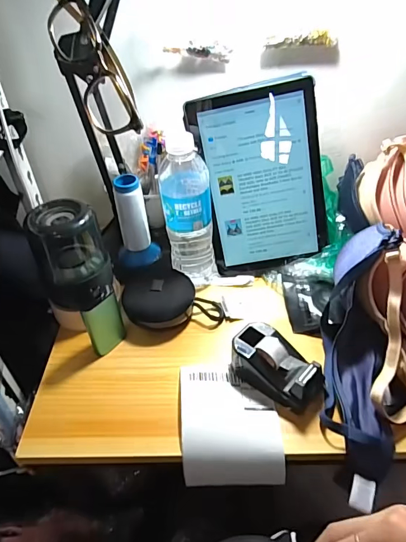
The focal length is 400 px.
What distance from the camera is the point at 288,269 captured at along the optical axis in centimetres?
56.3

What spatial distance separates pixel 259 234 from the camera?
0.551 meters

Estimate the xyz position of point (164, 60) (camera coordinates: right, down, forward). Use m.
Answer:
(-0.051, -0.278, 0.527)

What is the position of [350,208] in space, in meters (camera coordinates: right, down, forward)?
(0.195, -0.083, 0.528)

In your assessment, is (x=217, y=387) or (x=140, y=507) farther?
(x=140, y=507)

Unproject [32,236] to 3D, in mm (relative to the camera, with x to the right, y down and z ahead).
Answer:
(-196, -40, 458)

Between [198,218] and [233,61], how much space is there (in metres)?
0.212

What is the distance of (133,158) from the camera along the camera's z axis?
1.879 ft

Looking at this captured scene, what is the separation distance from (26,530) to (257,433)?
0.324 metres

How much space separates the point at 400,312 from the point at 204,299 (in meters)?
0.245

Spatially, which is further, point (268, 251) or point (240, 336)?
point (268, 251)

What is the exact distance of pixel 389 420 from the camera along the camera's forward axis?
391 millimetres

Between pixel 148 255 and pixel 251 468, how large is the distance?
310 millimetres

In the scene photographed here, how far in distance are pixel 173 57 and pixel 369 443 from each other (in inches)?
20.00

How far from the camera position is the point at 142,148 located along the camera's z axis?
22.40 inches

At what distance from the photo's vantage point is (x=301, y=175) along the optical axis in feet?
1.689

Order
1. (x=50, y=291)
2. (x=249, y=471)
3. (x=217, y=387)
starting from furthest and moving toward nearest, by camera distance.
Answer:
(x=50, y=291), (x=217, y=387), (x=249, y=471)

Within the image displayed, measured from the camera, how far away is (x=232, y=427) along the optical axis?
0.404 meters

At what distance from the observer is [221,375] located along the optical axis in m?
0.454

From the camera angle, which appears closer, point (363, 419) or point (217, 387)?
point (363, 419)

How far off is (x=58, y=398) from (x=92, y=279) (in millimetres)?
142

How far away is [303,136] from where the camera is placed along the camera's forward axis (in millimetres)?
495

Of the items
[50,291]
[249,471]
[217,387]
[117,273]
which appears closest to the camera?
[249,471]
